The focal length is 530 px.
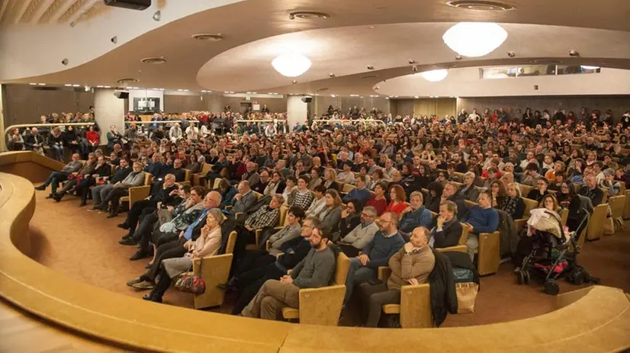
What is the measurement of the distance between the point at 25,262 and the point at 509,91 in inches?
979

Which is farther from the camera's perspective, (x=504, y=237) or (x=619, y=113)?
(x=619, y=113)

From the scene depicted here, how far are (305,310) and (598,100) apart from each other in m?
23.5

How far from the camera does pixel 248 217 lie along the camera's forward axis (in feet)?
21.6

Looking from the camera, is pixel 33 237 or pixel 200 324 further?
pixel 33 237

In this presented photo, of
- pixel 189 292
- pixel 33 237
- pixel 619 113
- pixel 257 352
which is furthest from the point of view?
pixel 619 113

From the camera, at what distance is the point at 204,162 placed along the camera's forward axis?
10.9 meters

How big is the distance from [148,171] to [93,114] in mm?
10376

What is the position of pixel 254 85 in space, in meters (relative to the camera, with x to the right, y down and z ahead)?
(-2.14, -3.21, 18.61)

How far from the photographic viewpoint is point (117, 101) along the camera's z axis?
17.5 metres

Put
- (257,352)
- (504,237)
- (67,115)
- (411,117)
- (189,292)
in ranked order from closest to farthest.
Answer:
1. (257,352)
2. (189,292)
3. (504,237)
4. (67,115)
5. (411,117)

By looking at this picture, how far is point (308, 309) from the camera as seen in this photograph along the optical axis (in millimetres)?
3961

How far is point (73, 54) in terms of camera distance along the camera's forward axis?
34.8ft

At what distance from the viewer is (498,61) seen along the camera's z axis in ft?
45.9

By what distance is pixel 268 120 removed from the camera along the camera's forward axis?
23.2 m

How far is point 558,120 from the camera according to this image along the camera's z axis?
1969 centimetres

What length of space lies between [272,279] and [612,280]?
3.92 metres

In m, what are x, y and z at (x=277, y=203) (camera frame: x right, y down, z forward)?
(-0.46, 0.32, 6.34)

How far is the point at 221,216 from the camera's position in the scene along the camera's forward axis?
5.33m

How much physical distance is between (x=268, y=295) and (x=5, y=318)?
2.31 m

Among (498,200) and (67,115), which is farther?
(67,115)

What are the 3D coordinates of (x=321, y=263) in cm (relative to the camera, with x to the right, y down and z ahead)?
(5, 69, 419)

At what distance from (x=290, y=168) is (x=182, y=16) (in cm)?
460
